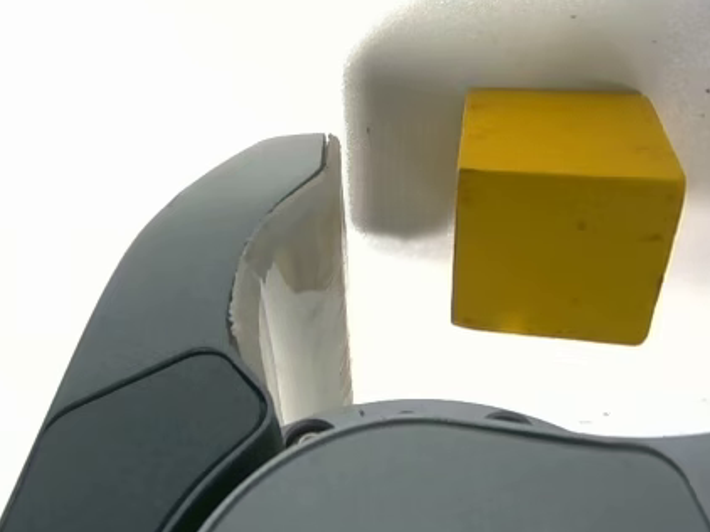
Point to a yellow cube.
562,214
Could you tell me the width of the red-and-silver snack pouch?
I can't spot any red-and-silver snack pouch.
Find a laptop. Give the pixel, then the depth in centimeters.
I don't see a laptop.
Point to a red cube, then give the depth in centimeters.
I can't spot any red cube.
